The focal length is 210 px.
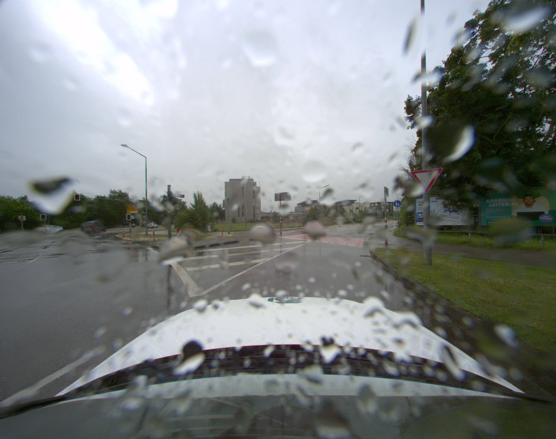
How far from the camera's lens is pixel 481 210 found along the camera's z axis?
52.9 ft

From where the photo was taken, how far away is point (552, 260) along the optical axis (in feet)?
23.6

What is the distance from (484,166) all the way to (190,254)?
2036 cm

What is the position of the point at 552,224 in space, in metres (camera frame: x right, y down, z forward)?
(17.89, 0.41, 13.73)

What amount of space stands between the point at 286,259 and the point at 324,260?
57.0 inches

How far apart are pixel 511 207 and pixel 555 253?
29.5 feet

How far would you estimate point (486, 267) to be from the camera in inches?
253

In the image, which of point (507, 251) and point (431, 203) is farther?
point (431, 203)

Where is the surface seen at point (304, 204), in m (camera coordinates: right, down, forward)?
(2.60, -1.54, 24.23)

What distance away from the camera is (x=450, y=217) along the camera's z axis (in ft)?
57.4

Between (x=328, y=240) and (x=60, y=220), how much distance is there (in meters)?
72.7

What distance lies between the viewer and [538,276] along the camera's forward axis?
5410mm

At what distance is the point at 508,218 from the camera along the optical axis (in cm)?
1516

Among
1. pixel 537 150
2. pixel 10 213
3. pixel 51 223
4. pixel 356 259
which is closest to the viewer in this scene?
pixel 356 259

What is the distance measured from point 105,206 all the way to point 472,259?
84.5 m

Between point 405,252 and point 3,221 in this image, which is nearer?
point 405,252

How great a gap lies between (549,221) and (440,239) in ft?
26.6

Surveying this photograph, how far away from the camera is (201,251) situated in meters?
11.3

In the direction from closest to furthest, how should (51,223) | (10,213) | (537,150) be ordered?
1. (537,150)
2. (10,213)
3. (51,223)

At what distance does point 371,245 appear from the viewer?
1239 cm

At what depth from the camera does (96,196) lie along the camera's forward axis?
64402 mm

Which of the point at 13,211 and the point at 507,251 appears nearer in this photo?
the point at 507,251

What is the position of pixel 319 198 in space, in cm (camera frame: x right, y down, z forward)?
(858, -444, 4683)
